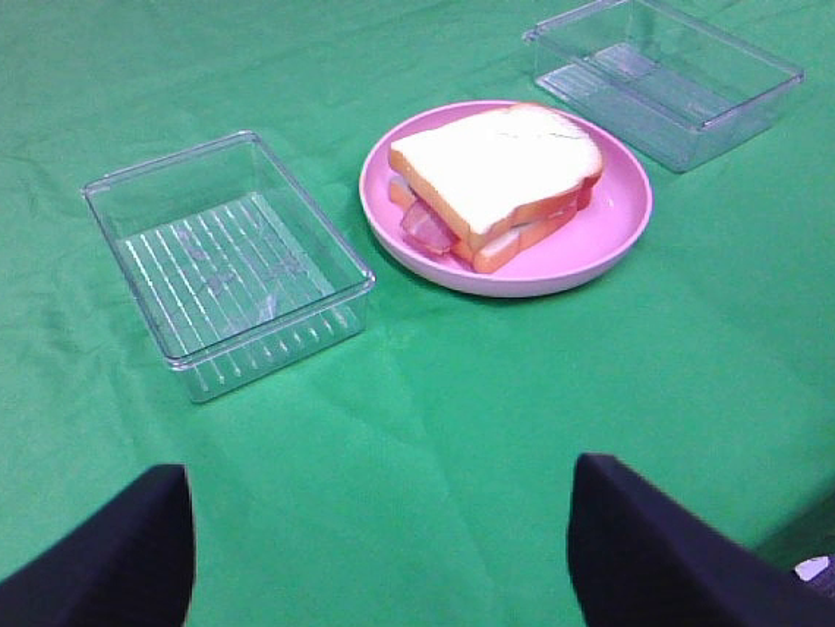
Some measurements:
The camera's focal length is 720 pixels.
- lateral correction for the plate at [555, 270]: 13.1 centimeters to the right.
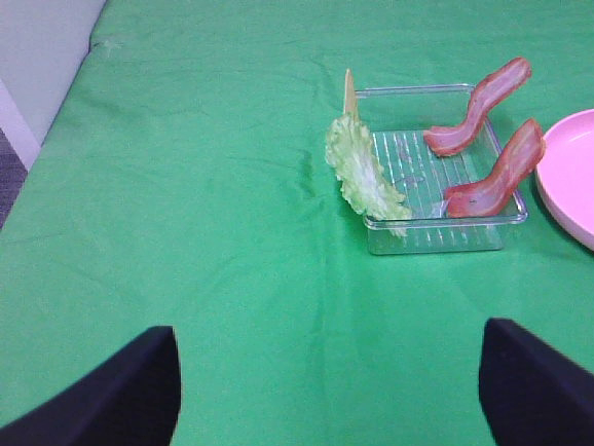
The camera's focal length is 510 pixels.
- lateral correction for the lettuce at [362, 178]: 3.5 centimeters to the right.
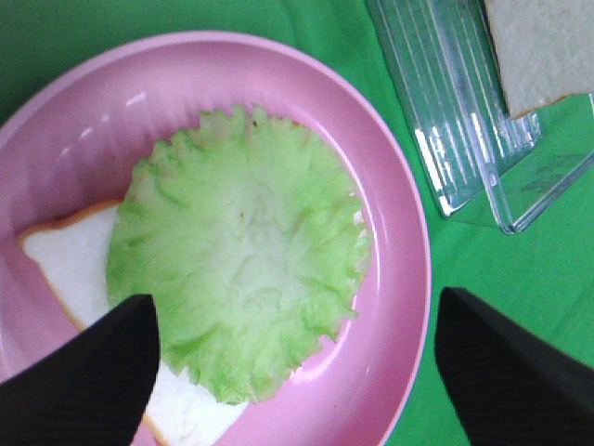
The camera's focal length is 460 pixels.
- lateral correction for the lettuce at [236, 288]: 2.3 centimeters to the left.
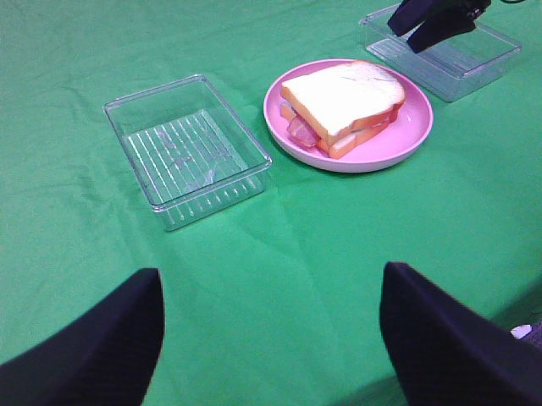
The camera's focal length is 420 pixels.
- lateral correction for the sandwich at [343, 96]: 9.8 centimeters to the right.
